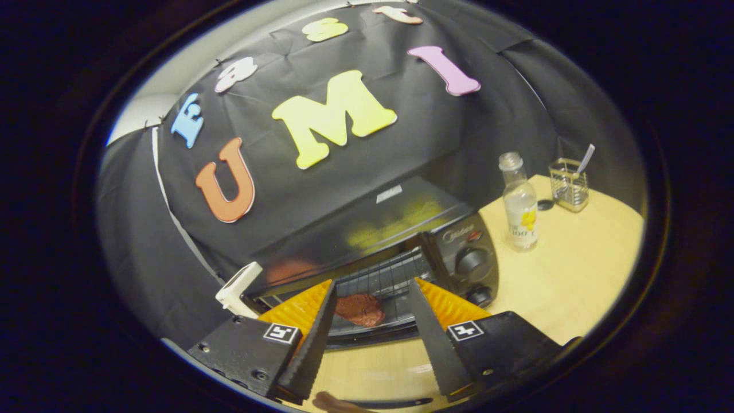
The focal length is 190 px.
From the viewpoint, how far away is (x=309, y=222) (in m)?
0.57

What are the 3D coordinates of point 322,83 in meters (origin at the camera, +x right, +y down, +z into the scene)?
(-0.152, -0.478, 0.462)

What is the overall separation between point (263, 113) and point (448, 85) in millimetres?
647

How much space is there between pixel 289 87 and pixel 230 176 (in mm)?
421

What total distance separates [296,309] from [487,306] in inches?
10.66

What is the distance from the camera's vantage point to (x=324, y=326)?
87mm

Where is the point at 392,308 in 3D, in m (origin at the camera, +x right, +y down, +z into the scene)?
(0.039, 0.178, 0.254)

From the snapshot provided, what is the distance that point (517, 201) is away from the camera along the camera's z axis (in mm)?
224

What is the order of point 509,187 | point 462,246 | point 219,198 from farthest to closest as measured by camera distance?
1. point 219,198
2. point 509,187
3. point 462,246

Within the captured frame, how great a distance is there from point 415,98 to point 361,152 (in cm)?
27.0

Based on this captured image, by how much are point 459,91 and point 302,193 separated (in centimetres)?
65.6

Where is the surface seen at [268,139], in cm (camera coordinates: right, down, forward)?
(-33.3, -26.8, 50.7)

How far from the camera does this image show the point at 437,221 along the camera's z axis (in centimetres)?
16.4

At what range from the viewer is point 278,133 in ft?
1.66

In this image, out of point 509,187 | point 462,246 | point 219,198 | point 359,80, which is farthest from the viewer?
point 219,198

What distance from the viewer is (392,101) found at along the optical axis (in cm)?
47.9

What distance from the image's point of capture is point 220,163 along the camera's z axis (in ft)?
1.69

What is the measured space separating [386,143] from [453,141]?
8.70 inches

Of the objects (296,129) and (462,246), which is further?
(296,129)

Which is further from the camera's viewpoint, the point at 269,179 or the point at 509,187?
the point at 269,179

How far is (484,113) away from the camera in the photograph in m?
0.47

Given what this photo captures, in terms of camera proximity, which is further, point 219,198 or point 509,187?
point 219,198

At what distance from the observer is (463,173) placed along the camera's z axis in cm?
53.4
